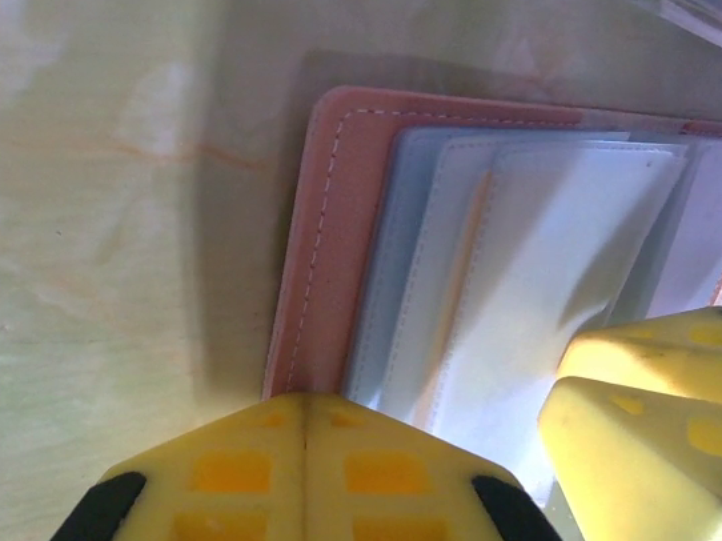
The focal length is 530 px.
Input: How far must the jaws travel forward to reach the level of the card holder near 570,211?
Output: about 26 millimetres
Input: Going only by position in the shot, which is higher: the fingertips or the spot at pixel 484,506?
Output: the fingertips
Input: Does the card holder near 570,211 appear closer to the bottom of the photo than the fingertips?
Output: no
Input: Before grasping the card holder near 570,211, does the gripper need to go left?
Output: no
